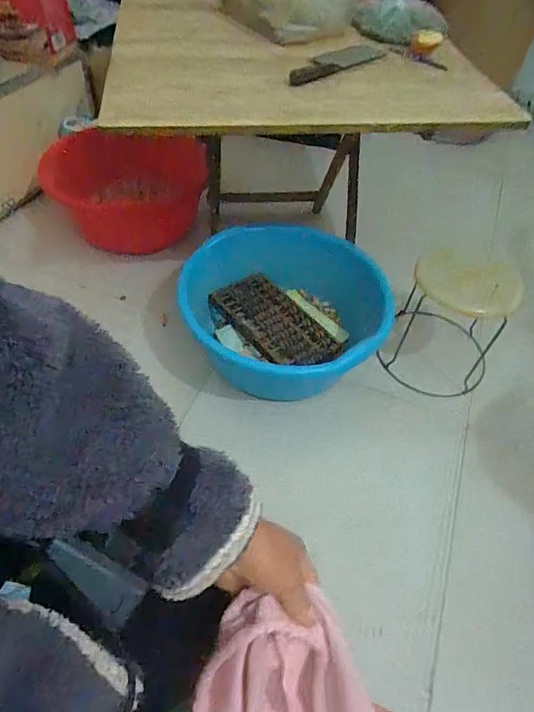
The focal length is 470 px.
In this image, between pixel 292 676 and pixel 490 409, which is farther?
pixel 490 409

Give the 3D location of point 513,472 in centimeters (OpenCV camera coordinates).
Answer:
(52.9, 25.0, 100.6)

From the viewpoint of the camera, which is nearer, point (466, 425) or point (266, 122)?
point (266, 122)

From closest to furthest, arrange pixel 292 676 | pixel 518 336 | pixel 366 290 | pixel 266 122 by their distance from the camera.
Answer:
pixel 292 676 → pixel 266 122 → pixel 366 290 → pixel 518 336

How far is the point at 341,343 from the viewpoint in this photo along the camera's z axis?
1.135 meters

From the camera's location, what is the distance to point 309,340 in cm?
113.9

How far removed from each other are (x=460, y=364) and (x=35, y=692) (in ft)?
3.778

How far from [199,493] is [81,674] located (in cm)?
14.5

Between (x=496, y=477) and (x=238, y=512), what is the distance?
88.0 cm

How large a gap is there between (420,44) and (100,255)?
90.8cm

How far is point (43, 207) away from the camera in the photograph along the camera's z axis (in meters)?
1.270

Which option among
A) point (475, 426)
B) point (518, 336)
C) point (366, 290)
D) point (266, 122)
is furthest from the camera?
point (518, 336)

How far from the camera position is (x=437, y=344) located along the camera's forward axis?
1251mm

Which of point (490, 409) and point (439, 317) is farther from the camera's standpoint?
point (439, 317)

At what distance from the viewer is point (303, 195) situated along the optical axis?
1474 mm

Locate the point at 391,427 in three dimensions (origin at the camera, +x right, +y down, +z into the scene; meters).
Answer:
(0.282, 0.162, 1.063)

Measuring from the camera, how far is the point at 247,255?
1.192 meters

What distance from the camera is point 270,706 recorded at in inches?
14.92

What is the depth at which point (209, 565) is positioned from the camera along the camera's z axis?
0.990 feet

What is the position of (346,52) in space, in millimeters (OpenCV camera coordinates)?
(177, -673, 1039)

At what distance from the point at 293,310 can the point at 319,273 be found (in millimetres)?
120

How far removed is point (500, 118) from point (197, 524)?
2.943ft

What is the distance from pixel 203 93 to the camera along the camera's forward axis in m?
0.817
